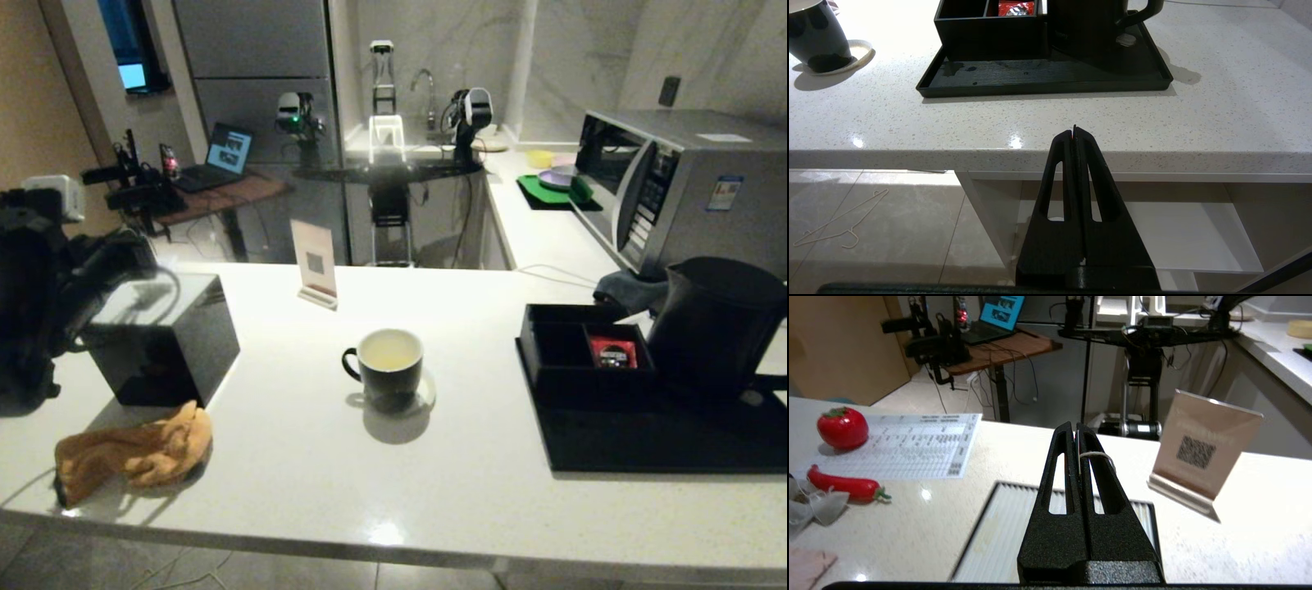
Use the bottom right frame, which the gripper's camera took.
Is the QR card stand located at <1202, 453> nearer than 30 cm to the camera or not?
No.
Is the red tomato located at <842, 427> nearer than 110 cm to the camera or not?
Yes.
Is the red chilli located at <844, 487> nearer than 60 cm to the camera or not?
Yes.
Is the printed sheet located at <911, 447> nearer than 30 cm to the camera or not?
No.
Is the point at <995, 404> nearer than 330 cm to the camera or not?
Yes.
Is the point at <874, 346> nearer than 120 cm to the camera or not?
No.
